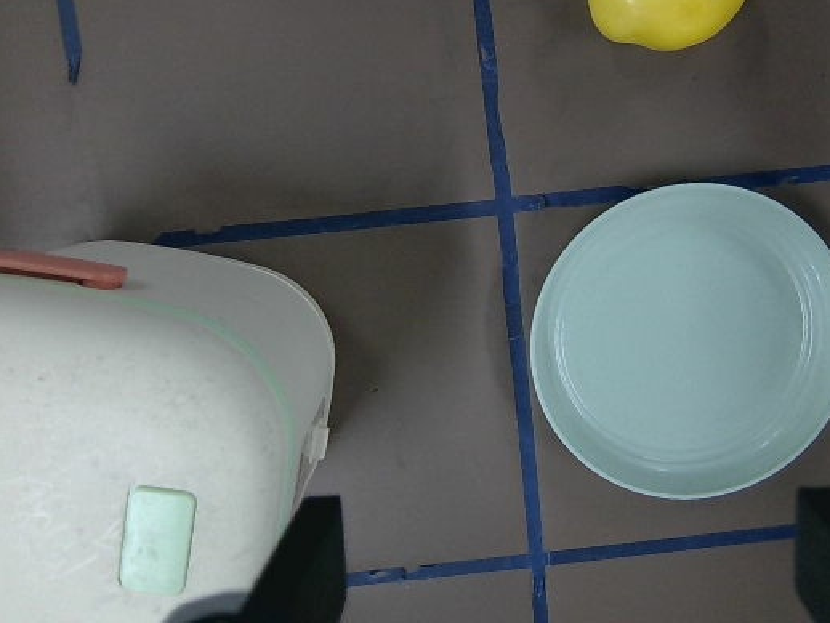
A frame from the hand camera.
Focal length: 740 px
remaining end effector advance to the small pale mint-green rounded-rectangle button seen at (159, 514)?
A. 28 centimetres
B. 19 centimetres
C. 13 centimetres
C
Up or down, and how much, to bring the fingers in line with the small pale mint-green rounded-rectangle button seen at (159, 514) in the wrist camera picture?
A. 6 centimetres down
B. 6 centimetres up
A
The small pale mint-green rounded-rectangle button seen at (159, 514): left or right of the hand?
A. left
B. right
A
